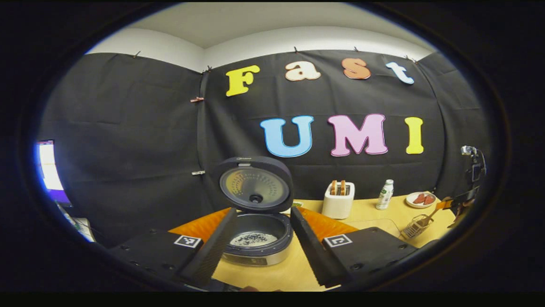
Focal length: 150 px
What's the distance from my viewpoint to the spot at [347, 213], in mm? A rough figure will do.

559 mm

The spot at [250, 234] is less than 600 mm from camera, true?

Yep

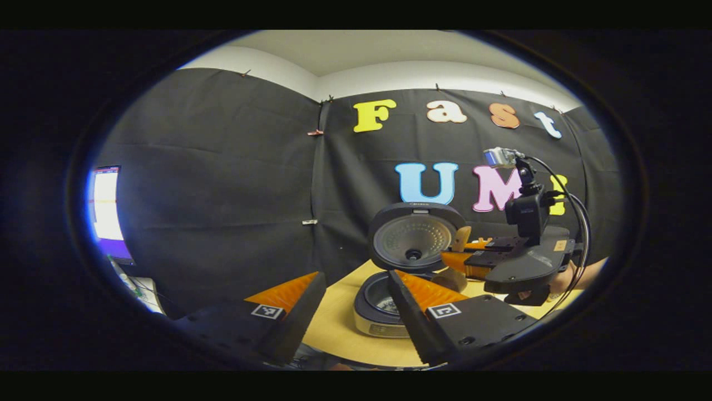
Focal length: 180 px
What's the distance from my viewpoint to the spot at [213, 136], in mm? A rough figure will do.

572 mm

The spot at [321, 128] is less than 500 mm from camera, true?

Nope

